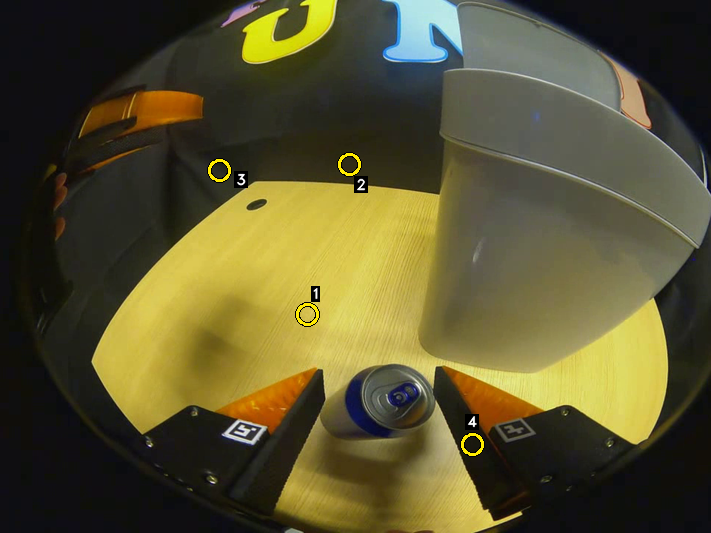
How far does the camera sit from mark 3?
545 mm
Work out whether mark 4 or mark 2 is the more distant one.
mark 2
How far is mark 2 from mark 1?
352 mm
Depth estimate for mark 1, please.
254 mm
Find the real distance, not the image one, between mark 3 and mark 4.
746 mm
